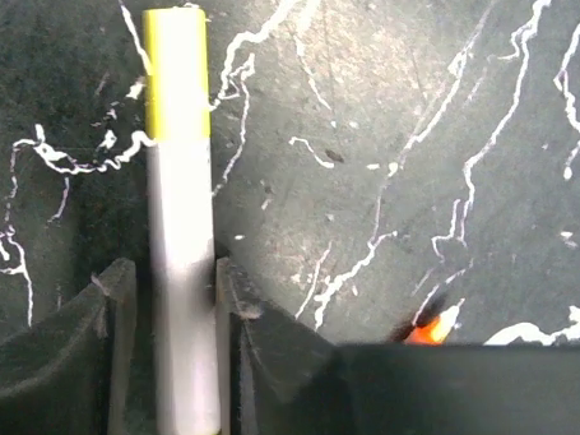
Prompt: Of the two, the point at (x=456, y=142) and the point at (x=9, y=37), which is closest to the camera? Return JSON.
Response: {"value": "point at (x=9, y=37)"}

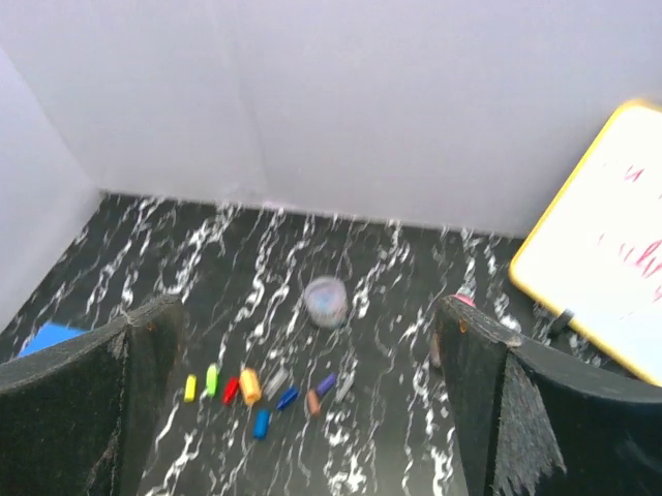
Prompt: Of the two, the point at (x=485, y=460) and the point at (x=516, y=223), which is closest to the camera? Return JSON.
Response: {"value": "point at (x=485, y=460)"}

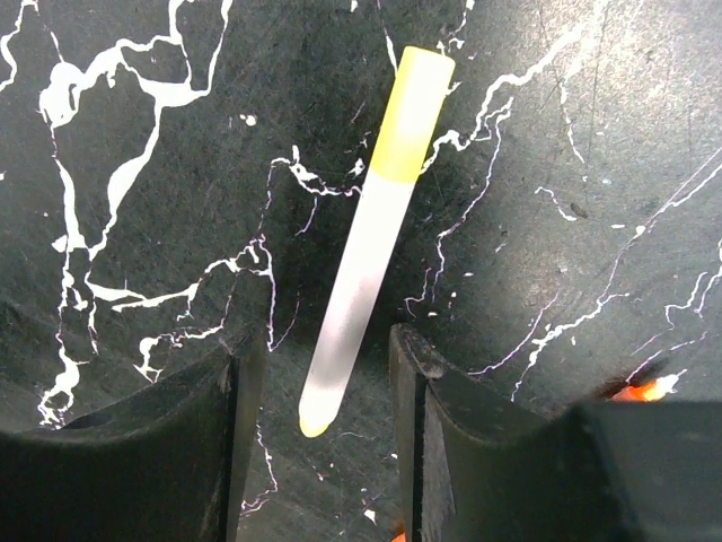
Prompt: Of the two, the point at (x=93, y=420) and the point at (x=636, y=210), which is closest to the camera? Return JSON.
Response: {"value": "point at (x=93, y=420)"}

